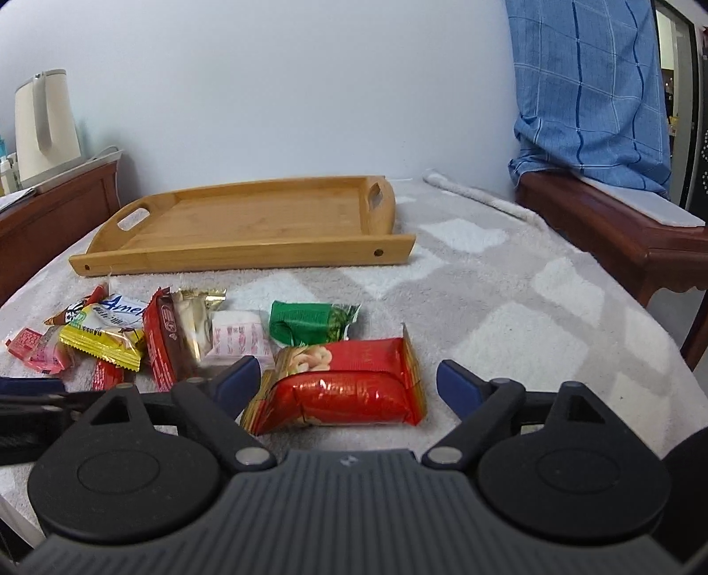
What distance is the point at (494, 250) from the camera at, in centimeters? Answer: About 32.4 cm
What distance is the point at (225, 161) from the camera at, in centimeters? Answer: About 69.4 cm
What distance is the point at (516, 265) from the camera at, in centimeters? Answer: About 29.7 cm
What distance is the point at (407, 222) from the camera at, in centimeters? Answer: About 38.5 cm
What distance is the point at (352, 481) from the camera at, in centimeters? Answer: About 5.0 cm
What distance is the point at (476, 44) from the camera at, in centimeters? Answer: About 53.9 cm
